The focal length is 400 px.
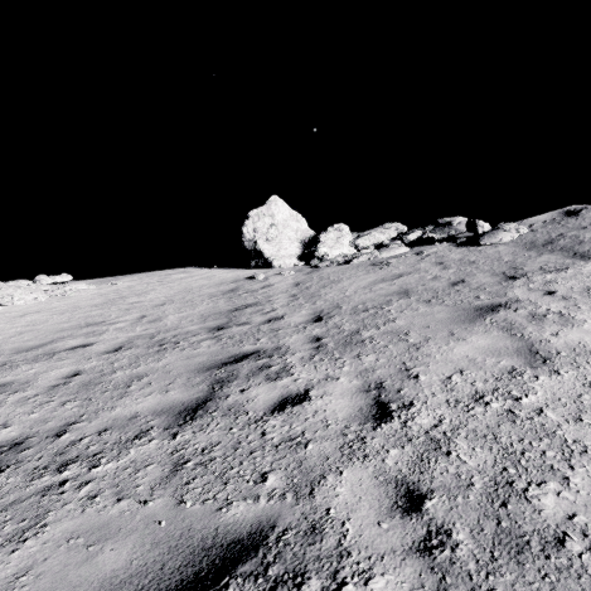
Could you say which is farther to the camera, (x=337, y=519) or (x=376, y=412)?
(x=376, y=412)

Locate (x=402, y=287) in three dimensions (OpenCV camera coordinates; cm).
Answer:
(251, -18, 969)

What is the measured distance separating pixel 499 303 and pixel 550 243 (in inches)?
212

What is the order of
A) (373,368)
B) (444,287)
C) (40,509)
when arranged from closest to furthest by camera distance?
(40,509) < (373,368) < (444,287)

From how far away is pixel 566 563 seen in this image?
86.5 inches

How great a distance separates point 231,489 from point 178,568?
2.60 ft

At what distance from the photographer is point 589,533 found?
7.80 feet

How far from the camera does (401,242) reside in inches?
617

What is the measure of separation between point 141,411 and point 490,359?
14.0 feet

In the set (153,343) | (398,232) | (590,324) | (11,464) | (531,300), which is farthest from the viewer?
(398,232)

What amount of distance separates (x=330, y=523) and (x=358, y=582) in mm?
475

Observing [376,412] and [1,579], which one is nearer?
[1,579]

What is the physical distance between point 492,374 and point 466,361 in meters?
0.43

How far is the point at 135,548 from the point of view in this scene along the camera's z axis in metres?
2.58

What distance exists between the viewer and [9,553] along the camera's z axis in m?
2.65

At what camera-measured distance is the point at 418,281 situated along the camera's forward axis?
10032 mm

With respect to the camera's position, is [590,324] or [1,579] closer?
[1,579]

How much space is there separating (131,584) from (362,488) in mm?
1605

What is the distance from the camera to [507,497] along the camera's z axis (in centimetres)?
275

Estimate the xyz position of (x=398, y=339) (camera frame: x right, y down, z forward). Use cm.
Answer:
(155, 67, 621)

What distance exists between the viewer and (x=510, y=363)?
484cm

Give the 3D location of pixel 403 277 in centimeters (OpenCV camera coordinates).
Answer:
(279, -46, 1063)

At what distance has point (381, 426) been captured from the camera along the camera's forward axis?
3.89 m
